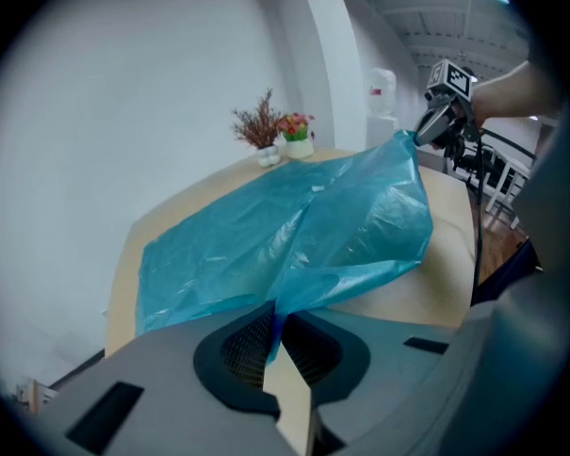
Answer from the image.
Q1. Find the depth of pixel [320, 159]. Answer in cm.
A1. 53.0 cm

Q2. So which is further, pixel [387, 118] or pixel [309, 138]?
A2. Pixel [387, 118]

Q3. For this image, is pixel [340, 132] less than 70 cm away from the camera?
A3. No

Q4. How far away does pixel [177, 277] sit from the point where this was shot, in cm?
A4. 23.3 cm

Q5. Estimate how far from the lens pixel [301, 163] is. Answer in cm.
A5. 51.6 cm

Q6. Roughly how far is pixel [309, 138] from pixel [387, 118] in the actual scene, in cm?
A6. 115.3 cm

